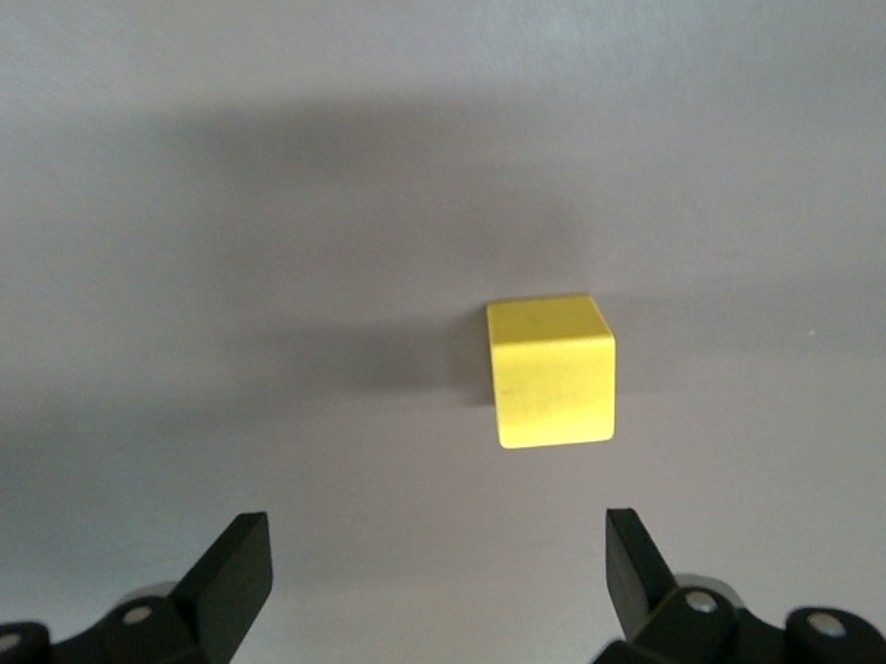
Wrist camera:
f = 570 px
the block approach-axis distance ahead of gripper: 55 millimetres.
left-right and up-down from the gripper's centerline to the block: 39 millimetres to the right and 31 millimetres up.
